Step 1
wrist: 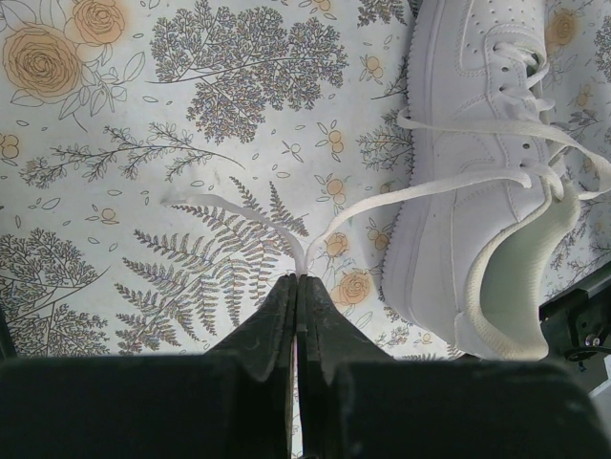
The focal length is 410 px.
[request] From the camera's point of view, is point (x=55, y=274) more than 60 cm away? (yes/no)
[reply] no
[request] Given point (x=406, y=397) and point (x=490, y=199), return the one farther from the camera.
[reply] point (x=490, y=199)
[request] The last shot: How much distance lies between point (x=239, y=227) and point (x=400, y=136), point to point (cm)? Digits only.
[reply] 14.4
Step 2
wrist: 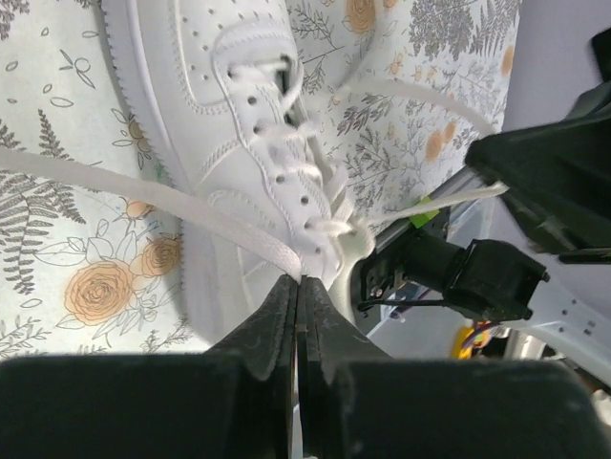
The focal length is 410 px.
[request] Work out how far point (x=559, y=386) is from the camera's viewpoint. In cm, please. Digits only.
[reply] 3.1
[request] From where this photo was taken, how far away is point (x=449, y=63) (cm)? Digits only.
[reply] 47.2
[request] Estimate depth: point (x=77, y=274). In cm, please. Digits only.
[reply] 23.1
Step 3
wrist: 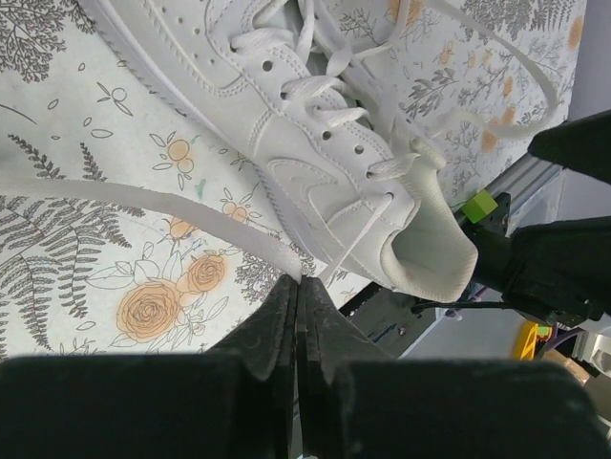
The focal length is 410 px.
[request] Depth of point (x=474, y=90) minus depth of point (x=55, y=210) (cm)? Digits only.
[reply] 21.5
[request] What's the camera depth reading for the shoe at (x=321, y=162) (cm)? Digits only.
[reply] 19.3
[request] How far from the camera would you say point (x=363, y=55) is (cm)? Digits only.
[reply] 29.7
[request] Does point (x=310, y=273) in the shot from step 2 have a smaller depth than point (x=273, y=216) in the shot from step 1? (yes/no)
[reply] yes
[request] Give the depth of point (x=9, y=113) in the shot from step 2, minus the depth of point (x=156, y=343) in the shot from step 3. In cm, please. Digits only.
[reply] -7.5
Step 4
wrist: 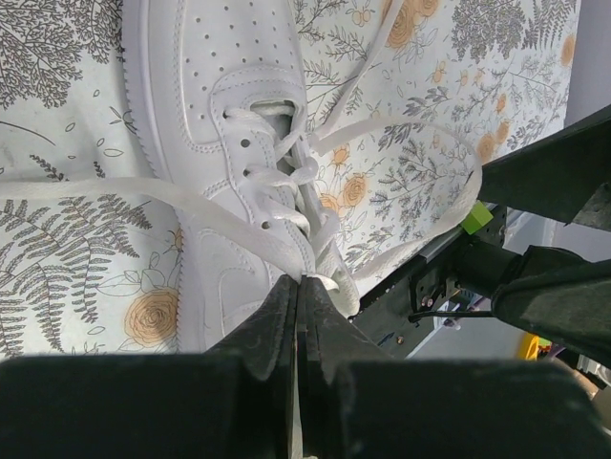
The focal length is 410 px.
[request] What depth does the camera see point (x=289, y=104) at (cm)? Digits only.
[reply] 20.5
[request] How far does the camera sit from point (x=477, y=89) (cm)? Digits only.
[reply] 43.7
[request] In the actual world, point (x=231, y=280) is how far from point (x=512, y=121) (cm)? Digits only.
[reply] 44.9
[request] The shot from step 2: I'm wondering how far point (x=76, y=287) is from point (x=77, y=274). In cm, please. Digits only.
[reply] 0.8
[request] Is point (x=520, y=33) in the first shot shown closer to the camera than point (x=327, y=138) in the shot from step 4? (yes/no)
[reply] yes
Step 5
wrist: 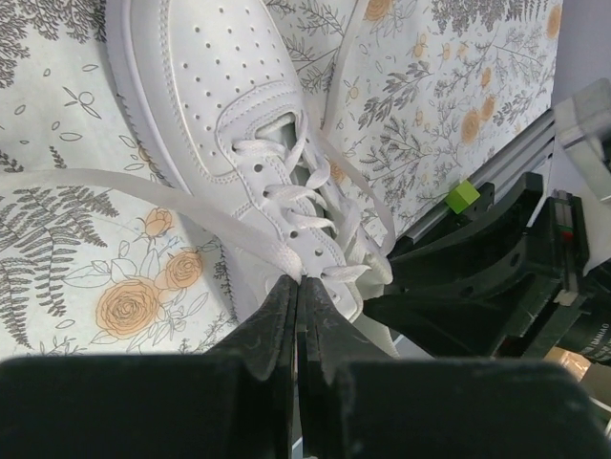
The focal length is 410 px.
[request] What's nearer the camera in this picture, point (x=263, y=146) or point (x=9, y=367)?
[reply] point (x=9, y=367)
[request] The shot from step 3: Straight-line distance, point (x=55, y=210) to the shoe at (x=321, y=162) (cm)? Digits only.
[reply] 13.2
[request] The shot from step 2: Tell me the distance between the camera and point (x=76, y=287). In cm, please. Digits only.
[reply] 23.2
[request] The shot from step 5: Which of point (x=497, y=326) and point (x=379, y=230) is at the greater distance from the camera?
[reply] point (x=379, y=230)
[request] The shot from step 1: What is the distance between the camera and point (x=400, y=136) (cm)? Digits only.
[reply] 32.1
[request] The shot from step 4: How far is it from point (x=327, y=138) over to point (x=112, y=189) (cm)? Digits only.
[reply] 16.3
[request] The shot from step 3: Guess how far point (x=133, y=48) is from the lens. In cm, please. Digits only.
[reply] 18.7
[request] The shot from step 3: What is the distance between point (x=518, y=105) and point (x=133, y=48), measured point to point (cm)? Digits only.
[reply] 45.6
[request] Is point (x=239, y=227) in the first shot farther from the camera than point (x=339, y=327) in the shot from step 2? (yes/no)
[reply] yes
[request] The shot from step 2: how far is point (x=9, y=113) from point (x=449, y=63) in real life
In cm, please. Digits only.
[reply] 43.8
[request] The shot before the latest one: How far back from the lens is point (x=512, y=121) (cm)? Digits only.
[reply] 51.1
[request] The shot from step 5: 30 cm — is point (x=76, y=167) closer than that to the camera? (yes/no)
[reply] yes
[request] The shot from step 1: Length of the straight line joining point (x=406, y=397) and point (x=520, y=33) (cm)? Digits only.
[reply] 29.7
